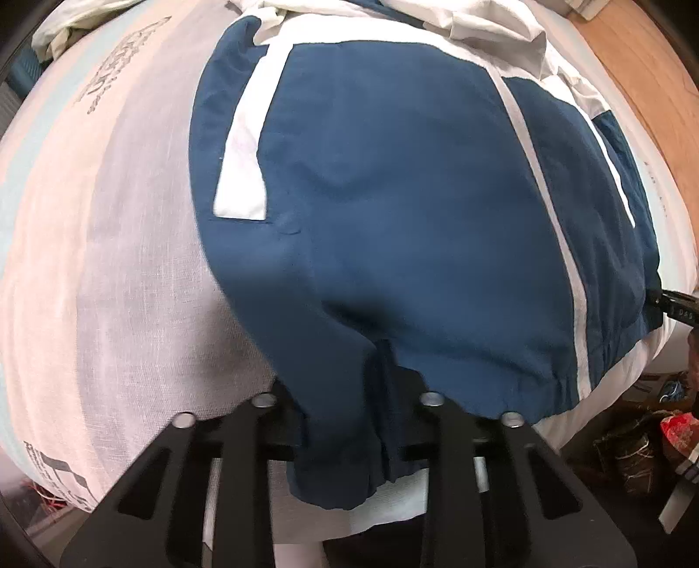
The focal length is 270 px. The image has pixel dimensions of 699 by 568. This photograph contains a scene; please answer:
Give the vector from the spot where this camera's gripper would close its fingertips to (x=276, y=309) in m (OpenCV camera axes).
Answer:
(-0.026, -0.027, -0.032)

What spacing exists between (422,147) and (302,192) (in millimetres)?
58

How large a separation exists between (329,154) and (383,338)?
3.29 inches

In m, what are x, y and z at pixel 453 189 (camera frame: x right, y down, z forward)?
(0.048, -0.044, 0.109)

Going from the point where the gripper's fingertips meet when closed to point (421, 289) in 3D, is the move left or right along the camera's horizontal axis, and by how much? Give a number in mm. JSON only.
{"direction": "right", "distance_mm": 30}

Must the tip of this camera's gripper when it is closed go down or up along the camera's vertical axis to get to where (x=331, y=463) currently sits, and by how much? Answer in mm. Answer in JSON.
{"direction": "down", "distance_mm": 27}

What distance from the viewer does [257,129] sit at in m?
0.112

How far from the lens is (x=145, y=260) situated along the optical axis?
121 mm

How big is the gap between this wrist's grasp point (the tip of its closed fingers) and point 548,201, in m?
0.162

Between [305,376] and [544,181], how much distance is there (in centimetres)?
18.7

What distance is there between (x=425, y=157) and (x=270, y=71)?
106 mm

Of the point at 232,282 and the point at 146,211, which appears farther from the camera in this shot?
the point at 146,211

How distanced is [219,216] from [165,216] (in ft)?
0.160

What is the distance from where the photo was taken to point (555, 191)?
0.136 meters

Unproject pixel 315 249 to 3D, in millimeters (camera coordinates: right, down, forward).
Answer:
(-13, -16, 110)

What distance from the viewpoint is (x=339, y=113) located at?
0.111 m

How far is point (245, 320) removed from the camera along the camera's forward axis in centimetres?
10.0

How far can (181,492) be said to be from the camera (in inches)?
1.62

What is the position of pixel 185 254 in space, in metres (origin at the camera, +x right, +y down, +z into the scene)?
(-0.080, -0.017, 0.117)

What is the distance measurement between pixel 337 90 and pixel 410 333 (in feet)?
0.408

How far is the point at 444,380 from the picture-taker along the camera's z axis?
11.2 centimetres

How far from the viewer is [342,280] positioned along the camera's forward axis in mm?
109

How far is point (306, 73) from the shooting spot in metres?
0.115
